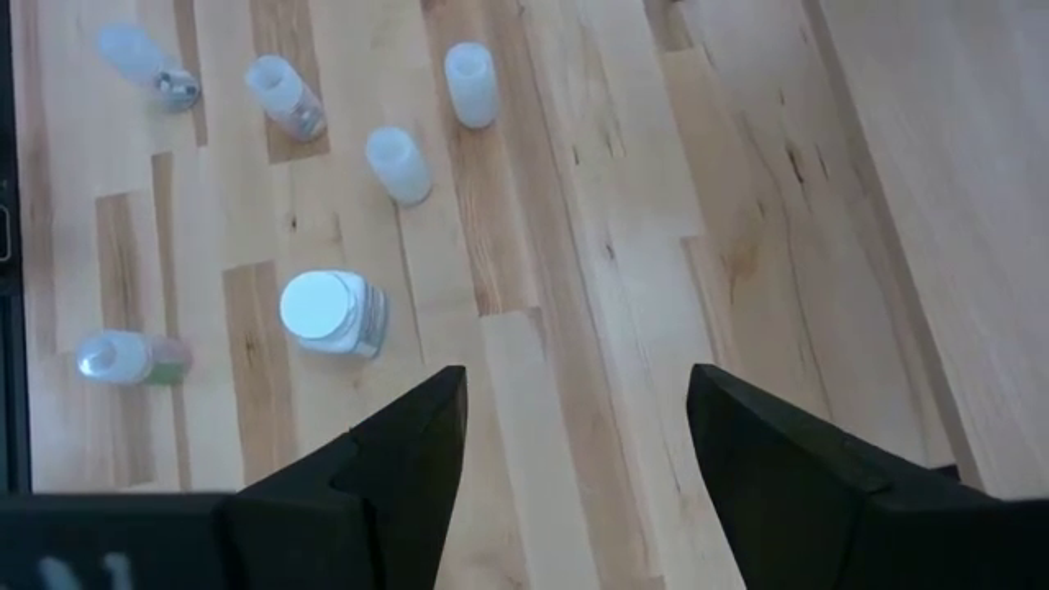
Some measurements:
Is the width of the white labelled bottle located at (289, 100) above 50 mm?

No

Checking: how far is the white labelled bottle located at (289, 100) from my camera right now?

353 mm

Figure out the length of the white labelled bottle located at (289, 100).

64 mm

